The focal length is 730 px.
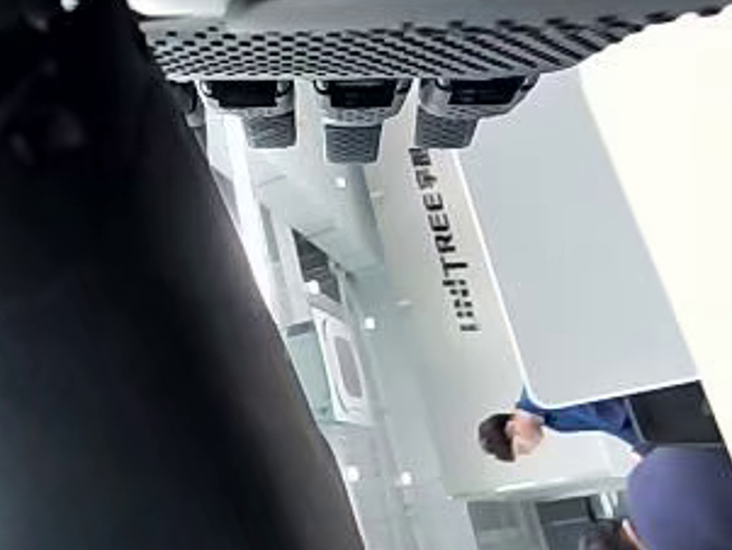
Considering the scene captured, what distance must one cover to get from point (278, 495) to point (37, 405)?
22 mm

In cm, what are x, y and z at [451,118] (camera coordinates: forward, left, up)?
(14.0, -1.6, 3.0)

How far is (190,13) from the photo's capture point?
0.198ft

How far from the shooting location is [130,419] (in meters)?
0.053

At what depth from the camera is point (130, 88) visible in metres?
0.053

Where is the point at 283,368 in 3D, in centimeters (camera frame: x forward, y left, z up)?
(6.9, 0.8, -0.9)

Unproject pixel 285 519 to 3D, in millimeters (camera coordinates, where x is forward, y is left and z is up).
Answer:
(63, 7, -20)

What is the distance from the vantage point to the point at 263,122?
0.445 feet

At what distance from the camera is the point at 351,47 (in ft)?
0.259

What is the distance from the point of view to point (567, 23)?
7.0cm

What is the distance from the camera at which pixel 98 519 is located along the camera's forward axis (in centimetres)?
5.4

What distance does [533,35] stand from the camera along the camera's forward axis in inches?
2.97

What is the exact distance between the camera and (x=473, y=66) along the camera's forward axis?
0.090 metres
